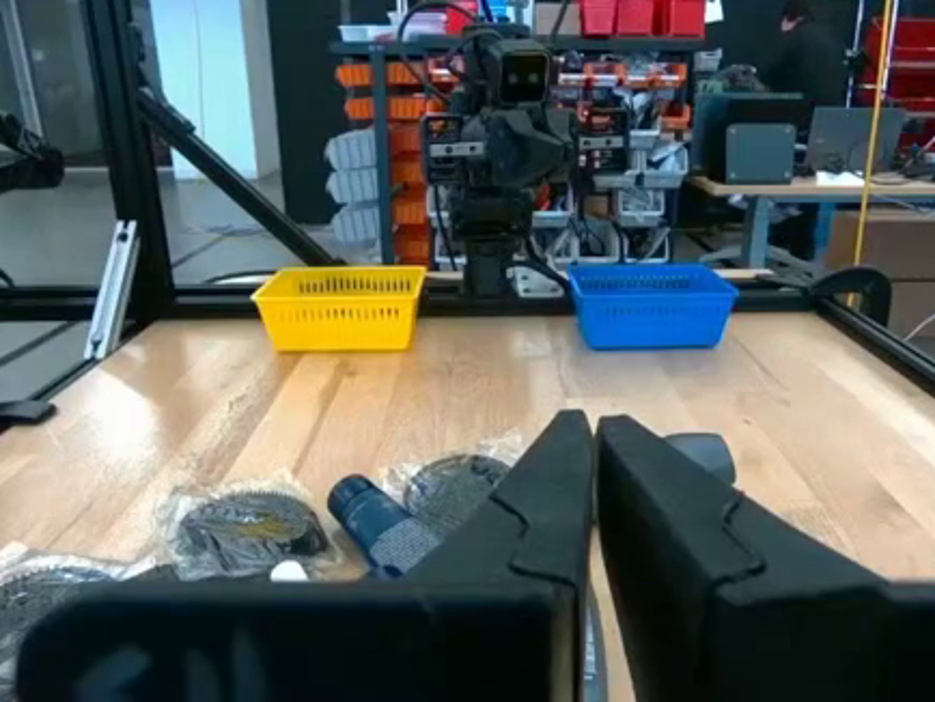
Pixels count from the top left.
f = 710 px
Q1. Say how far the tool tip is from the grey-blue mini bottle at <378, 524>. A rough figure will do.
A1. 0.29 m.

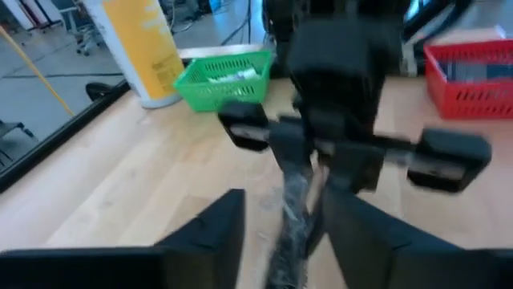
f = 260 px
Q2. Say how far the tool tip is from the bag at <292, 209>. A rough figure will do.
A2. 0.05 m.

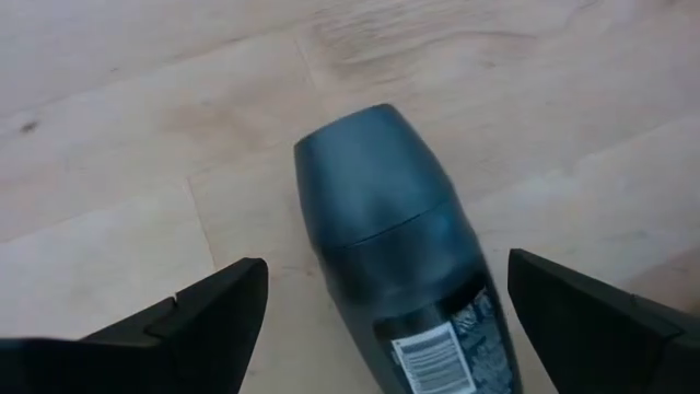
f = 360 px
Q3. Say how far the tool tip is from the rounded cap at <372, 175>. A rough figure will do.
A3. 0.04 m.

